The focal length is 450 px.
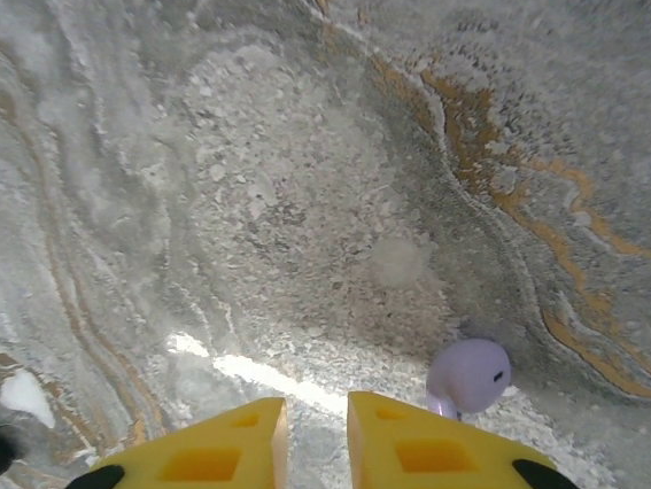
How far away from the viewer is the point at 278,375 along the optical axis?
11.7cm

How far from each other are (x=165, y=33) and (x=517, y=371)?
0.113m

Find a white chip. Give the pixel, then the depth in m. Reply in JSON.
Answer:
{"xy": [24, 394], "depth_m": 0.141}

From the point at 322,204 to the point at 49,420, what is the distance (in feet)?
0.382

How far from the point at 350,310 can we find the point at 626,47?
7.6 centimetres

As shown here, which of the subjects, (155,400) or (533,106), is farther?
(155,400)

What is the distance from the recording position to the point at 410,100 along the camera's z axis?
9.5cm

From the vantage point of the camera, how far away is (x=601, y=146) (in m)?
0.089

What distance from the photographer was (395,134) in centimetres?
9.7

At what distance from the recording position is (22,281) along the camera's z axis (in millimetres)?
131

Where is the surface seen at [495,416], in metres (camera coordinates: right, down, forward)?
(0.040, 0.040, 0.106)

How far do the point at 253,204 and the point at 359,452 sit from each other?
6.1 cm

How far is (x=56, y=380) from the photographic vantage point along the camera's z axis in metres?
0.136

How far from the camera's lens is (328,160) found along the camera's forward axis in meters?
0.102

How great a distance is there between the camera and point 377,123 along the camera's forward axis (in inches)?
3.83

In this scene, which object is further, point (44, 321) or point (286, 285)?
point (44, 321)

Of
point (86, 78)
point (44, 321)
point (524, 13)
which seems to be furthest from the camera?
point (44, 321)

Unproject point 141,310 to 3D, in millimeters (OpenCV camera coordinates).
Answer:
(-51, 18, 123)
